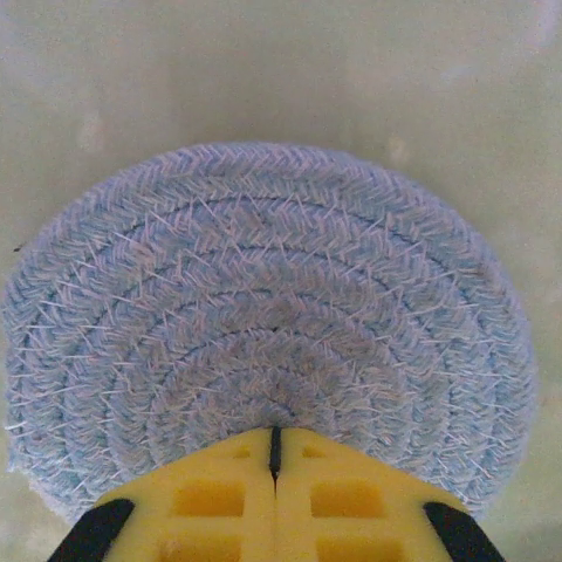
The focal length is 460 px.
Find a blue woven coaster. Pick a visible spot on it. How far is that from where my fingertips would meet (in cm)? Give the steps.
Where the fingertips would meet: at (276, 424), depth ≈ 9.5 cm
Blue woven coaster: at (228, 289), depth ≈ 8.3 cm
Forward = object depth − fingertip depth = 8.3 − 9.5 = -1.2 cm
Right of the fingertips ≈ -0.9 cm
Down from the fingertips ≈ -2.8 cm
Distance = √(forward² + right² + down²) = √((-1.2)² + (-0.9)² + (-2.8)²) = 3.2 cm
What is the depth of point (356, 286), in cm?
8.3
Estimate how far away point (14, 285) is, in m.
0.08
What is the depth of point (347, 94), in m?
0.07
